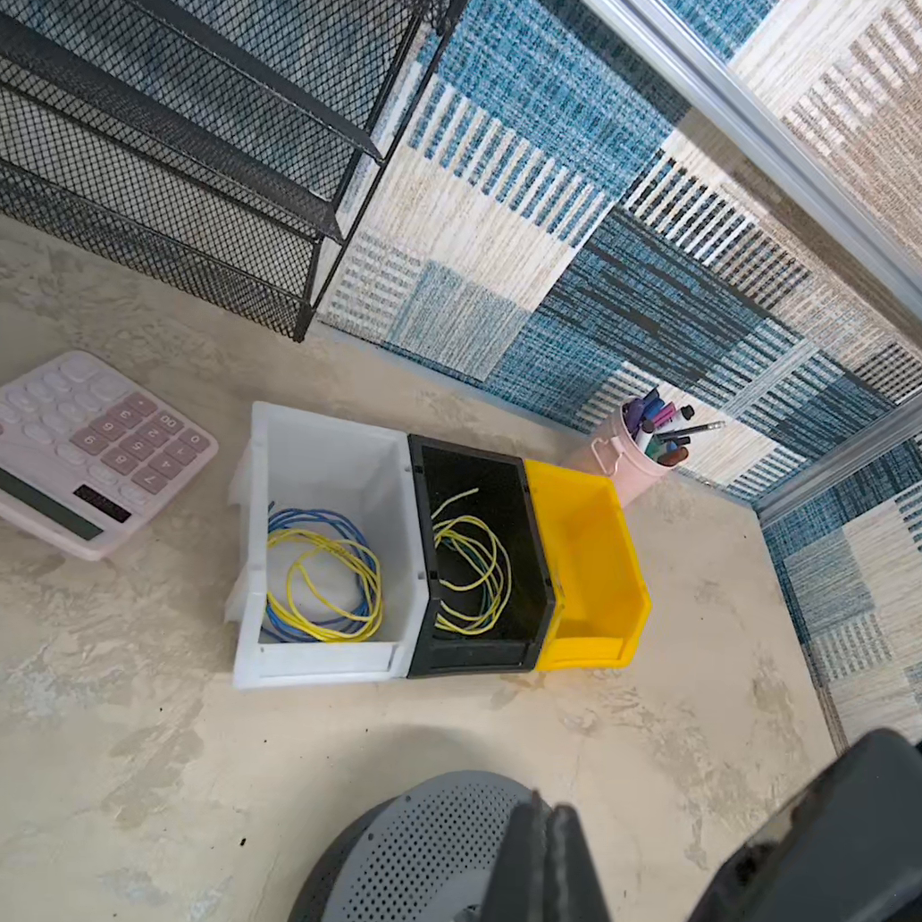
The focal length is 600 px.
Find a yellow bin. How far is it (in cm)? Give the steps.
Pixel: (602, 610)
Edge pixels: (584, 473), (595, 667)
Size in the image = √((595 − 584)² + (667 − 473)²) = 194 px
Real size ≈ 18.8 cm
Distance from the camera = focal length × real size ÷ size in the image = 600 × 18.8 ÷ 194 = 58.1 cm
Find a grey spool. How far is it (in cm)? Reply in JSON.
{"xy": [399, 875], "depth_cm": 35.3}
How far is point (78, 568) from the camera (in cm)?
39.0
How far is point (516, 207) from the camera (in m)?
0.586
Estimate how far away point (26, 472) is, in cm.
37.5
